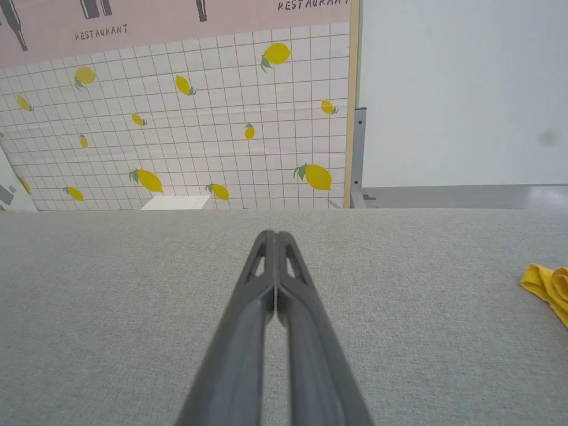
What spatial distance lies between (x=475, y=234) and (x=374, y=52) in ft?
2.38

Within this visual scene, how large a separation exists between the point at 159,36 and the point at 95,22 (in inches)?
7.57

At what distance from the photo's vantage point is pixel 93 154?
0.98m

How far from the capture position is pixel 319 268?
0.31 metres

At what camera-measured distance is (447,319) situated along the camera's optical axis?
24.9 centimetres

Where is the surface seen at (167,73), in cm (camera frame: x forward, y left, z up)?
(82.0, 33.4, 40.4)

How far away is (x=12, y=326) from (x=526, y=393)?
0.43 metres

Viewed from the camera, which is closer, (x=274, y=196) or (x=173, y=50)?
(x=173, y=50)

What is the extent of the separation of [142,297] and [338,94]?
71.7 cm

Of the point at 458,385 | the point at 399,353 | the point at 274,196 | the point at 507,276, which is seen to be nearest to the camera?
the point at 458,385

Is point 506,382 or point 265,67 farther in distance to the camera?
point 265,67

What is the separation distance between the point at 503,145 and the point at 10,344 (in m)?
1.25

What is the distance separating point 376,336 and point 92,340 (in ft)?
0.80

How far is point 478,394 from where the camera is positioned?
19.6cm

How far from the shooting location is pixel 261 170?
93.8cm

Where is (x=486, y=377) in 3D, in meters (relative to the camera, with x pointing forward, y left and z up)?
(0.206, -0.139, -0.113)

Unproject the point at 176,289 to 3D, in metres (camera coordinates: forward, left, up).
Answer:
(0.294, 0.109, -0.079)

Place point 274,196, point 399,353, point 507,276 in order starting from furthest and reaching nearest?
point 274,196
point 507,276
point 399,353

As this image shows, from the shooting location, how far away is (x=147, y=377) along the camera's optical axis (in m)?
0.21

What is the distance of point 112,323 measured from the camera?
10.28 inches

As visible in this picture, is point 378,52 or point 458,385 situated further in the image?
point 378,52

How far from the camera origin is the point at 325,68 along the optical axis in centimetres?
77.4

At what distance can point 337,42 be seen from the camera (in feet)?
2.43
